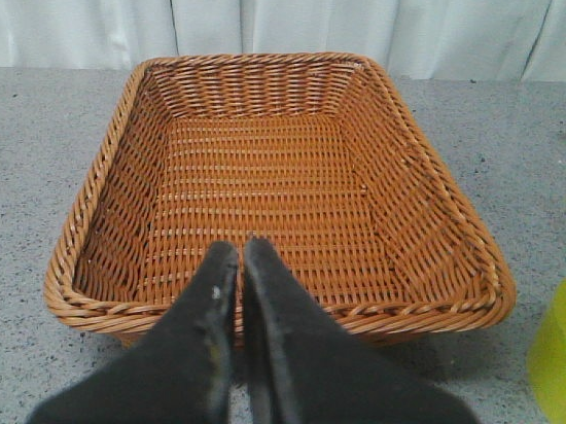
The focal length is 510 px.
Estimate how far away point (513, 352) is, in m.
0.304
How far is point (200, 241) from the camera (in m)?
0.365
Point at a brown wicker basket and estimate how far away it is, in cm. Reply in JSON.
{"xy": [299, 150], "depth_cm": 46.8}
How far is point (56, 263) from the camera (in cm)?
27.0
